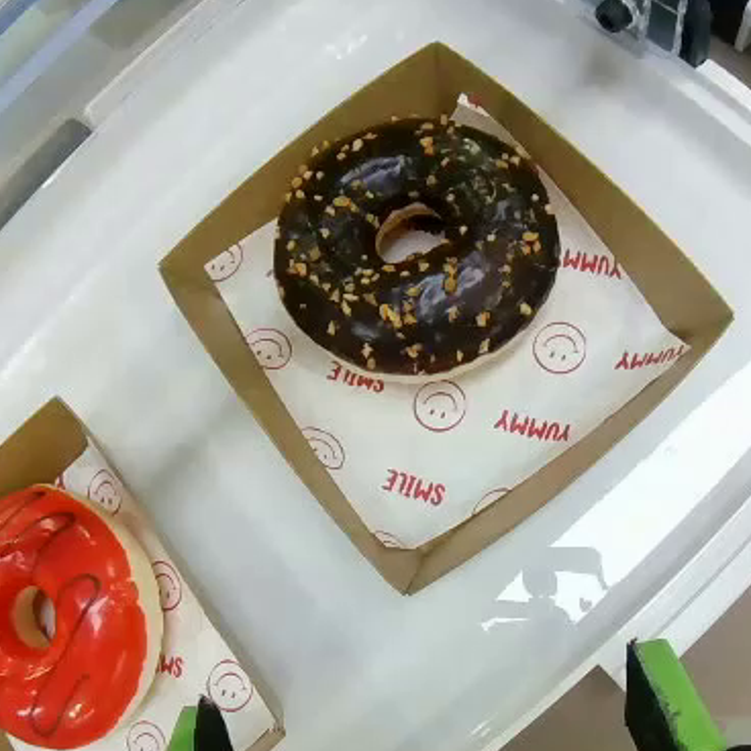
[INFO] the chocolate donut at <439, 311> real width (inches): 3.5
